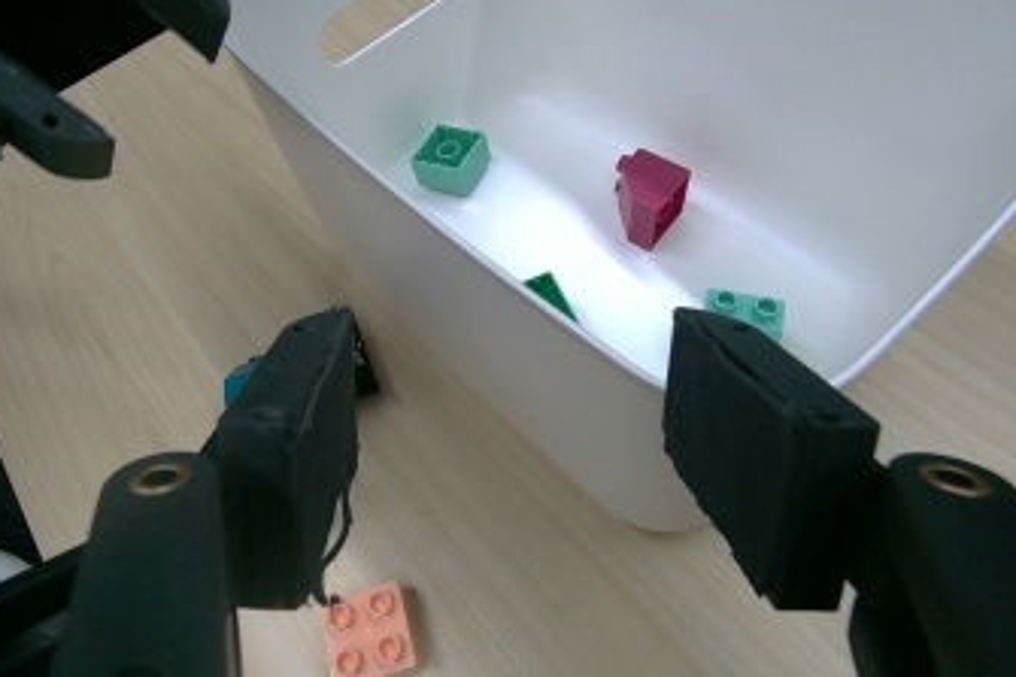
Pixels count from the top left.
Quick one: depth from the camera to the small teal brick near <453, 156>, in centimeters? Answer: Around 36.2 cm.
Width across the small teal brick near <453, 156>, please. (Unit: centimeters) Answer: Just about 3.9 cm.
